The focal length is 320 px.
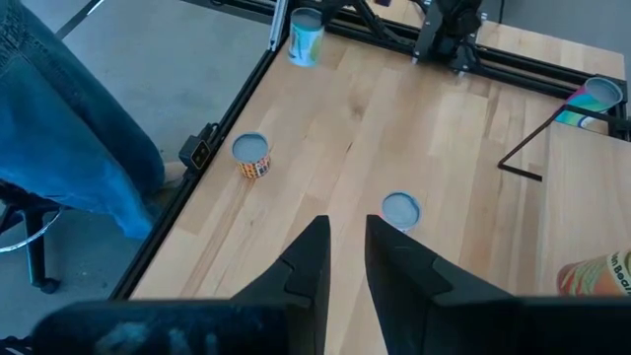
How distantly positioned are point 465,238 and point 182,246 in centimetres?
48.6

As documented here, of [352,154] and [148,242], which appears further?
[352,154]

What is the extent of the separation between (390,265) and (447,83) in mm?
721

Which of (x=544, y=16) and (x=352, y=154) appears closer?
(x=352, y=154)

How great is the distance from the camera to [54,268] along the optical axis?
53.58 inches

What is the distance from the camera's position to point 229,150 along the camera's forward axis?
62.0cm

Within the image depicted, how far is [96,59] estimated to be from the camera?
76.10 inches

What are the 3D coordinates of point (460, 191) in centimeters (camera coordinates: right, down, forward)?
(27.4, 3.0, 58.3)

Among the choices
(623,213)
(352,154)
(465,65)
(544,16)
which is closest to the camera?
(623,213)

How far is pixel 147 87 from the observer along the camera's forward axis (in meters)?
1.834

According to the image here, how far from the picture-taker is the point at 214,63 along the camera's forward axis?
1.914 metres

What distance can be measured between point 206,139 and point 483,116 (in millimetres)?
566

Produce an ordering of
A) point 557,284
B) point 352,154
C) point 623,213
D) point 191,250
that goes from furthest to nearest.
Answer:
1. point 352,154
2. point 191,250
3. point 623,213
4. point 557,284

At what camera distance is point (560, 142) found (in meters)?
0.452

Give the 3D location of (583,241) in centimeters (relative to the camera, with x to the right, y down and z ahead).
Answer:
(33.6, 8.2, 38.9)

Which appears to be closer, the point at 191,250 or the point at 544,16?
the point at 191,250

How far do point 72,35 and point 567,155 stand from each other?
8.654 ft

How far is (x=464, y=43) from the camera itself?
67.3cm

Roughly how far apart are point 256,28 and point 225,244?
187.0 cm

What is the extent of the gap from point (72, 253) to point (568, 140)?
1767 mm

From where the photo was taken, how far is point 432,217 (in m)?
0.560

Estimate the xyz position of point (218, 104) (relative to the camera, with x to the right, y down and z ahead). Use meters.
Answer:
(-0.535, -0.402, 1.773)

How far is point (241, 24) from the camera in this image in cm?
206.8
